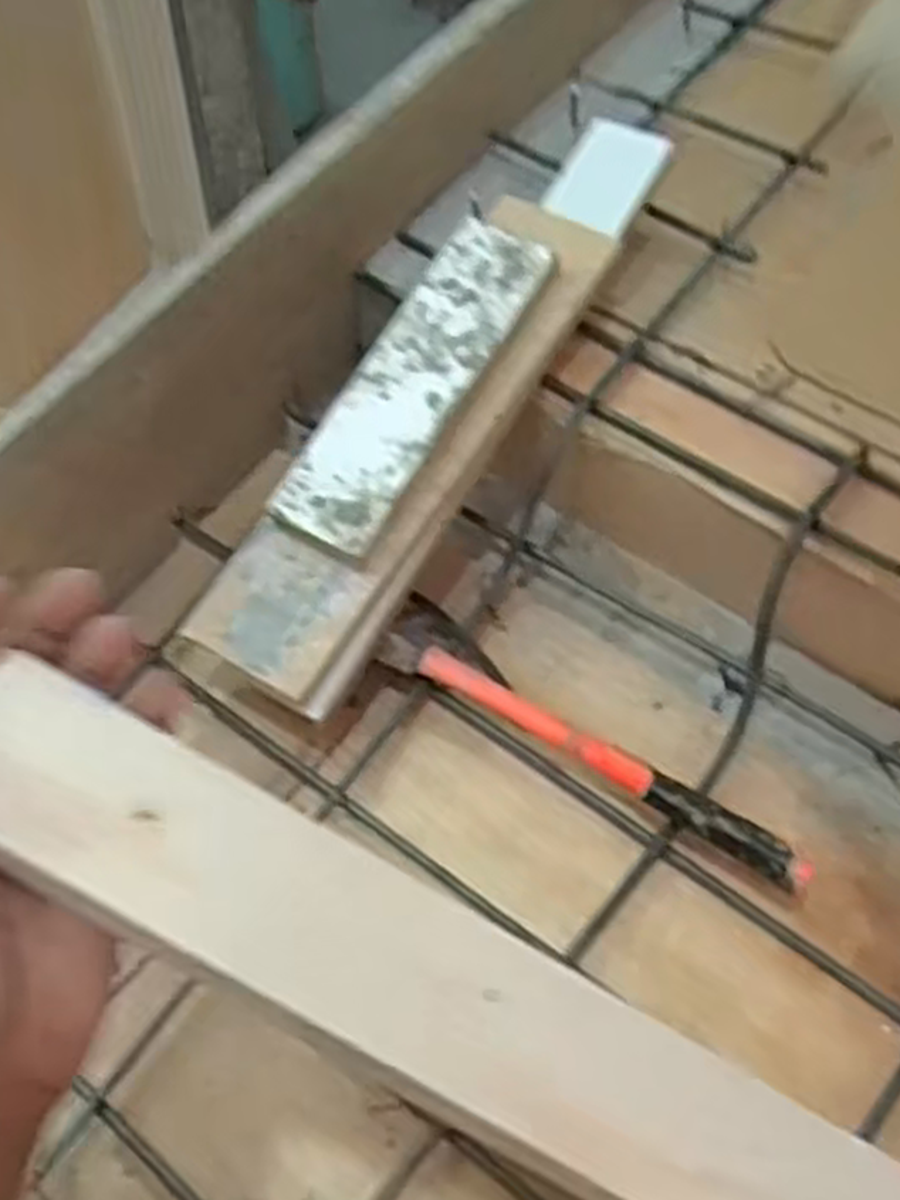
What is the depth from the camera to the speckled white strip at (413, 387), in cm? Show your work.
Opposite edges: (514, 234), (312, 539)
Actual span across the view: about 20.2 cm
Span in the image = sqrt((514 - 312)^2 + (539 - 234)^2) = 366 px
Focal length: about 1130 px
Depth = focal length * actual span / span in the image = 1130 * 20.2 / 366 = 62.4 cm
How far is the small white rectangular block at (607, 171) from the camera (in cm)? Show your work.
Opposite edges: (639, 128), (579, 225)
Actual span across the view: about 6.9 cm
Span in the image = sqrt((639 - 579)^2 + (225 - 128)^2) = 114 px
Depth = focal length * actual span / span in the image = 1130 * 6.9 / 114 = 68.4 cm
